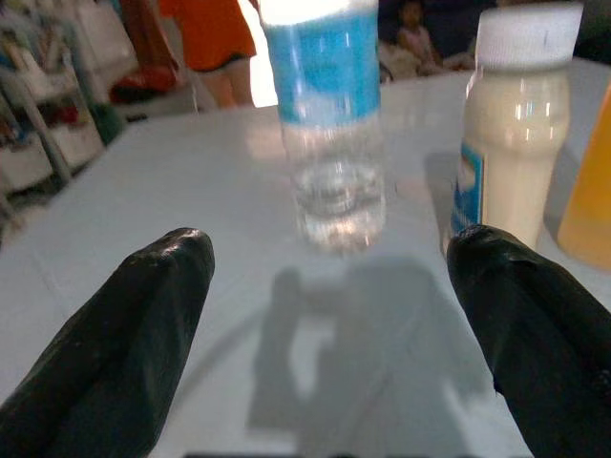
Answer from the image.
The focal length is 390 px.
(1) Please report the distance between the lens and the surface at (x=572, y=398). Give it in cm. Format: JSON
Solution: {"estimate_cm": 6.1}
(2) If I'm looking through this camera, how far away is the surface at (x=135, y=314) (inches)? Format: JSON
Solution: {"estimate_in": 2.5}
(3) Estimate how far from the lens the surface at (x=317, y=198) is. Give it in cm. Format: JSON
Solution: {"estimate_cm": 23.7}
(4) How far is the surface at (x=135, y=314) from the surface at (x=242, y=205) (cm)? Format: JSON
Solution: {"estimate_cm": 29.0}
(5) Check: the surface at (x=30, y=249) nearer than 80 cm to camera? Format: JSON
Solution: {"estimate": true}
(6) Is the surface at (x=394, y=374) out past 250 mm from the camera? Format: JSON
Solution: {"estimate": false}
